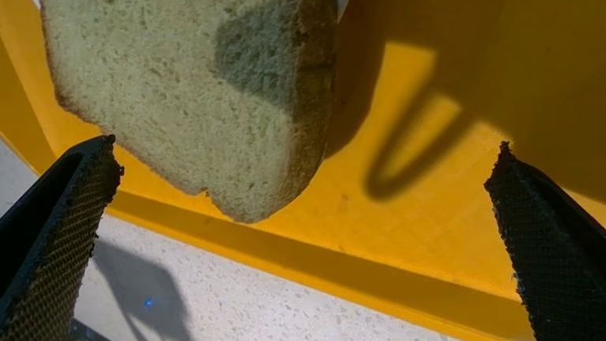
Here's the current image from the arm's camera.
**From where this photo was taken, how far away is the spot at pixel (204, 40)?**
14.3 centimeters, roughly.

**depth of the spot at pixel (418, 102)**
It's about 14.7 centimeters away.

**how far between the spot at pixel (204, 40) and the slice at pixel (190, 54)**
My estimate is 0.8 centimeters.

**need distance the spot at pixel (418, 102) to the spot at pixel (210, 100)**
approx 6.0 centimeters

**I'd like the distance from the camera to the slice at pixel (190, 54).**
About 14.9 centimeters from the camera.

